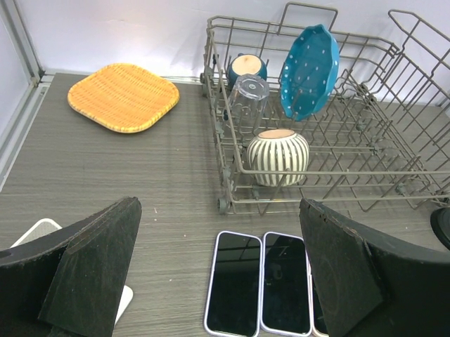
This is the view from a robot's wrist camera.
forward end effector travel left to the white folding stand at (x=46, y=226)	6.2 centimetres
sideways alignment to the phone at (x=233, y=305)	1.5 centimetres to the right
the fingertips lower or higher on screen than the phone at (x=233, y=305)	higher
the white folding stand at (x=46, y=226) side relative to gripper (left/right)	left
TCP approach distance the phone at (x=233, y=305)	1.8 centimetres
